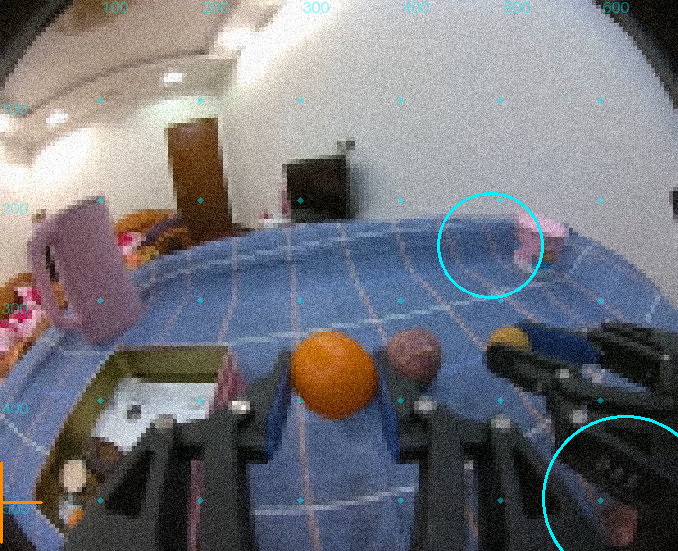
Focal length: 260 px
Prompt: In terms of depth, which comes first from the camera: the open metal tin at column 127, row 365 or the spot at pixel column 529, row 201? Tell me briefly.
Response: That would be the open metal tin at column 127, row 365.

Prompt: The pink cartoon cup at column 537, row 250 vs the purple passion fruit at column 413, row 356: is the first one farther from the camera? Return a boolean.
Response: True

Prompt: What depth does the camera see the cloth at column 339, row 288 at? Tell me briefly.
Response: The cloth at column 339, row 288 sits about 0.356 m away.

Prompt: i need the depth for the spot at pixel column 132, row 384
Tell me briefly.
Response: 0.203 m.

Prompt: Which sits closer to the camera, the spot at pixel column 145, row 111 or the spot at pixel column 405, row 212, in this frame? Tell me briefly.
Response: That would be the spot at pixel column 405, row 212.

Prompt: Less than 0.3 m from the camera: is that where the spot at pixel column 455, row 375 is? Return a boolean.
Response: True

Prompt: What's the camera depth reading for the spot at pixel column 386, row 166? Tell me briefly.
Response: 1.394 m from the camera.

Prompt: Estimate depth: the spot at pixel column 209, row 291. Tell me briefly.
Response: The camera is 0.376 m from the spot at pixel column 209, row 291.

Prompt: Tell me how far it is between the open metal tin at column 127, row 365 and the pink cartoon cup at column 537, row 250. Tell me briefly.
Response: approx 0.581 m

